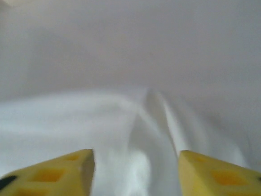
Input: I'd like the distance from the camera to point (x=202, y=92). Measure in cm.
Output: 28.4 centimeters
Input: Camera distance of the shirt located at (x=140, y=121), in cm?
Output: 32.1 centimeters
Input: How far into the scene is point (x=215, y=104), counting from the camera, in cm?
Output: 27.4 centimeters
